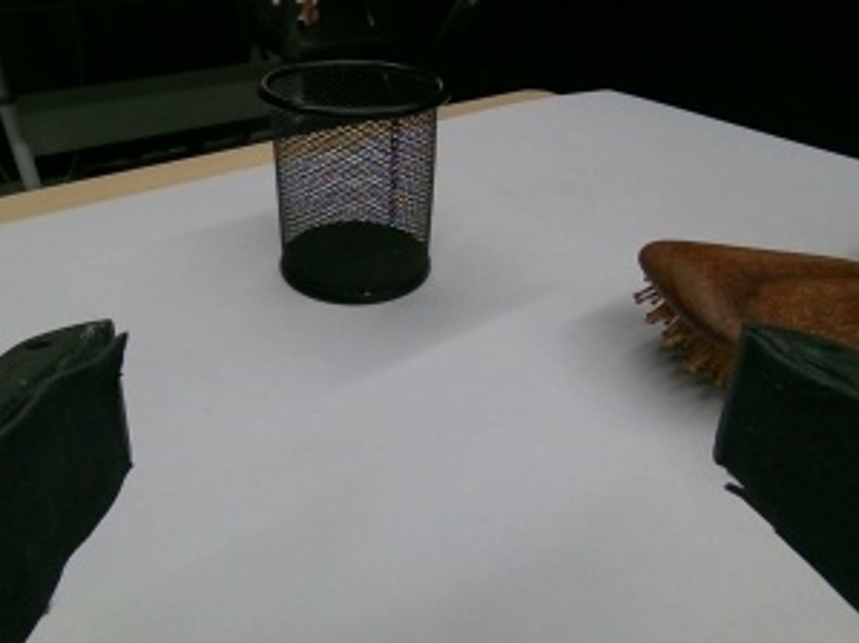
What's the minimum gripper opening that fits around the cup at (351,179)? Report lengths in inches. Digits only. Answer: 2.9
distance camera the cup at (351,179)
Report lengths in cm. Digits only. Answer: 27.9
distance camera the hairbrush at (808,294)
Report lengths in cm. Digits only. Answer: 24.5
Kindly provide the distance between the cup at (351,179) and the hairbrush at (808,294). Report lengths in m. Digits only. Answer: 0.193
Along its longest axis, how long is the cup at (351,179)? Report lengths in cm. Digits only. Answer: 12.5
